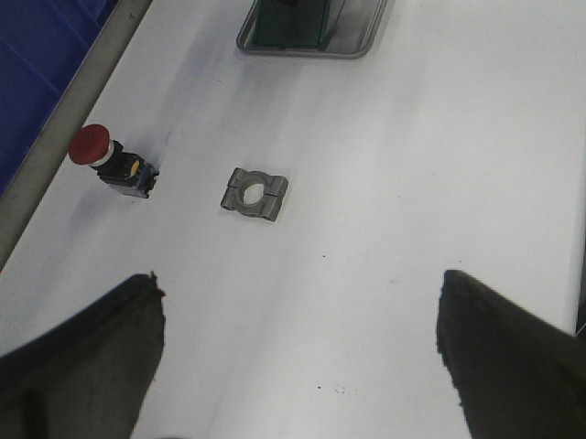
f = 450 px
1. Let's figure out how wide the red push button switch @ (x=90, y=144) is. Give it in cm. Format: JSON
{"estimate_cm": 3.2}
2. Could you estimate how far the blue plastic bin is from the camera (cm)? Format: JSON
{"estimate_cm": 42.2}
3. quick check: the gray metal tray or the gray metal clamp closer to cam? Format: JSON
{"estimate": "gray metal clamp"}
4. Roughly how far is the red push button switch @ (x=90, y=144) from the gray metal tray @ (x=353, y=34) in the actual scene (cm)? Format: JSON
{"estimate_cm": 24.8}
